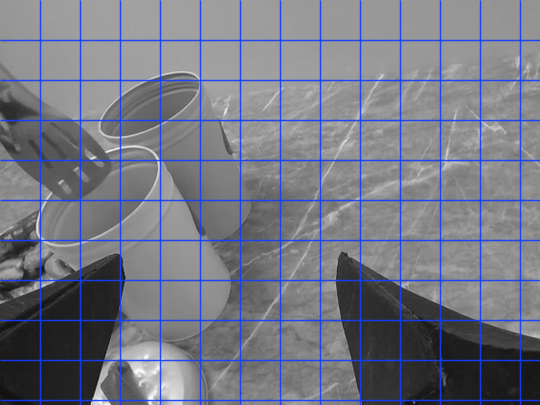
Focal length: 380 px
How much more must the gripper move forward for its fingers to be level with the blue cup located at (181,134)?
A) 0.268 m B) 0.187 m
B
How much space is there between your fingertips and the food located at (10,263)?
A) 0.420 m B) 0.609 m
A
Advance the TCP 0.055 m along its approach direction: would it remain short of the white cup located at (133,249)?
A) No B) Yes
B
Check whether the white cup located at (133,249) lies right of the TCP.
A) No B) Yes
A
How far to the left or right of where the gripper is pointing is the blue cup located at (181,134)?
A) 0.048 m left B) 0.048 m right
A
